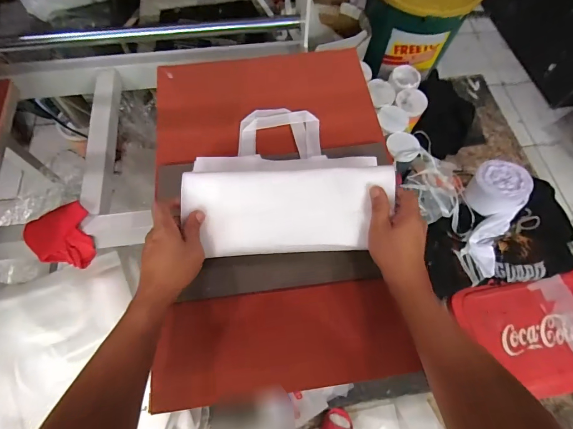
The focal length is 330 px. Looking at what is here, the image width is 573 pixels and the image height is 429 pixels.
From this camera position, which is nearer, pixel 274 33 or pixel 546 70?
pixel 274 33

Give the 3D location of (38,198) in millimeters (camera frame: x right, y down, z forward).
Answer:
(-911, -60, 1202)

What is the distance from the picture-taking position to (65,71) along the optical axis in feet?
2.539

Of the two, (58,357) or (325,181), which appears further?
(58,357)

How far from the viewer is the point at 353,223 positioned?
45.9 cm

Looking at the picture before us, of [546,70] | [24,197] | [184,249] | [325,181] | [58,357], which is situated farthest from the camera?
[546,70]

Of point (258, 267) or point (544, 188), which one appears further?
point (544, 188)

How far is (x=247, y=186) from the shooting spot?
0.473 meters

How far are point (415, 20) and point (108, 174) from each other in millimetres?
1239

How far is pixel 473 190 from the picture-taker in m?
0.952

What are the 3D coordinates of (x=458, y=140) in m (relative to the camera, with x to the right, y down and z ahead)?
(0.589, -0.255, 1.124)

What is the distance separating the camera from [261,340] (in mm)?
473

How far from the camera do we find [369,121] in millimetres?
690

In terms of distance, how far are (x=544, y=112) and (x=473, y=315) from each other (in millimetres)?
1316

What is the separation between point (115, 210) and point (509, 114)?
192.4cm

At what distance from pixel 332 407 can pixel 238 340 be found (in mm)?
919

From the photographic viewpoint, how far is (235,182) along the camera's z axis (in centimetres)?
47.1

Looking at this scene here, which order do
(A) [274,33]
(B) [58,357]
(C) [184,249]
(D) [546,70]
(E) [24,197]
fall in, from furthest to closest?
(D) [546,70], (E) [24,197], (A) [274,33], (B) [58,357], (C) [184,249]

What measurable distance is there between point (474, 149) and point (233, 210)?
1.013 m

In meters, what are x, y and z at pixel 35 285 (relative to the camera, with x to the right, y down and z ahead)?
(-0.533, 0.152, 0.696)

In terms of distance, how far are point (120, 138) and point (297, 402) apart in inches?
37.78

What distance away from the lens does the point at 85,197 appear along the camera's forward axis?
62.0 cm

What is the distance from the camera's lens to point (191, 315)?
0.452 m
